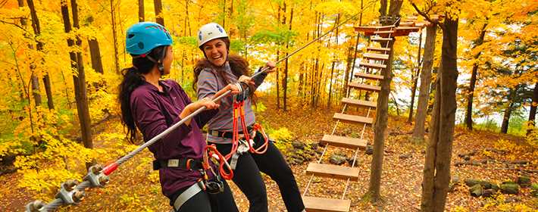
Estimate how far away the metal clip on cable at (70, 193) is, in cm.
119.5
